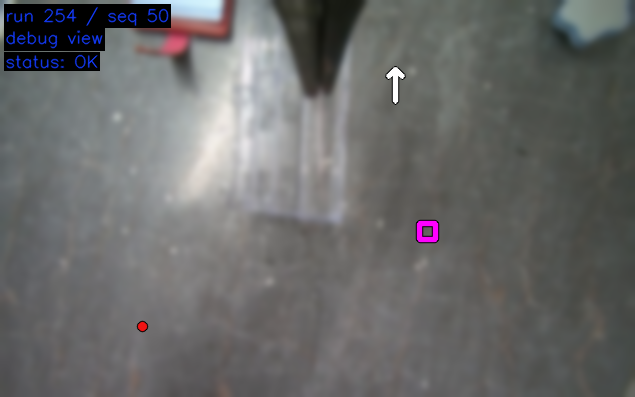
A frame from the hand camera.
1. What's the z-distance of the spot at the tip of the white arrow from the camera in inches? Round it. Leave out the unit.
8
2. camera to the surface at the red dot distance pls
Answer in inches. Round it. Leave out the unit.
9
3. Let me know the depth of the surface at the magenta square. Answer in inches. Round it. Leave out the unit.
8
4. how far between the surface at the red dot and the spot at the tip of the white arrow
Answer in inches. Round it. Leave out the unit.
14
